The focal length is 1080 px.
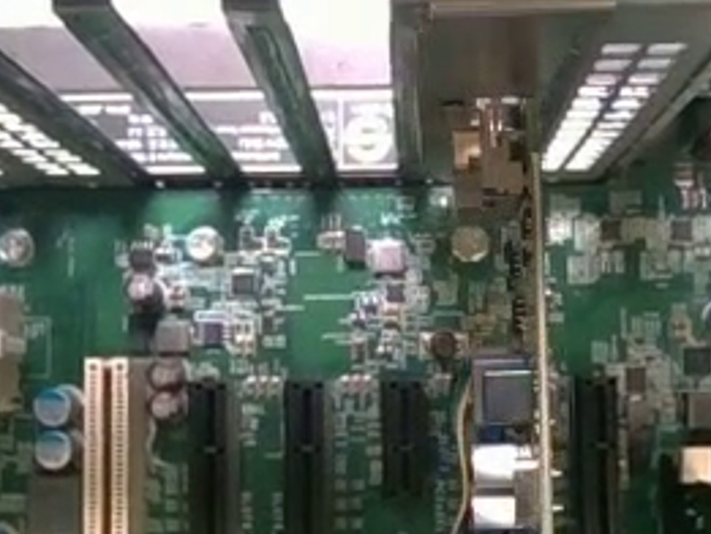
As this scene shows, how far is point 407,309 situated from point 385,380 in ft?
0.053

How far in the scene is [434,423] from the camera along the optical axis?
0.230 meters

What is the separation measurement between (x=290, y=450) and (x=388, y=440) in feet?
0.070

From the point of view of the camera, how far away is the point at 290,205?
0.239 m

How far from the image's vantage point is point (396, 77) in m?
0.162

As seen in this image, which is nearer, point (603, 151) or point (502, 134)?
point (502, 134)

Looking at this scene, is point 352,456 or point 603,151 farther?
point 352,456

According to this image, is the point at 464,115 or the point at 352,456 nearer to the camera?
the point at 464,115

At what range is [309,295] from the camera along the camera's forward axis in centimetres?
23.6

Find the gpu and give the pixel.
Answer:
(497, 467)

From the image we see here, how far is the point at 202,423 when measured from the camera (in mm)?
231

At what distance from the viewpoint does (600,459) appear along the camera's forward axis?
0.226 metres

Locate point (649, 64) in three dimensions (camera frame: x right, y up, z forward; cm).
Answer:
(4.2, 2.9, 15.2)

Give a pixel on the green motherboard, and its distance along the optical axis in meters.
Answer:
(303, 309), 0.236 meters

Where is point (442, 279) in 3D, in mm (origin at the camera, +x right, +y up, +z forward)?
(19, -3, 235)

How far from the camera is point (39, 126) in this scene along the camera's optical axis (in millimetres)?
190

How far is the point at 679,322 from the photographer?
23.1 centimetres

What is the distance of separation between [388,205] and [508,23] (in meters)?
0.103

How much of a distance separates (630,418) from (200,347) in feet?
0.312
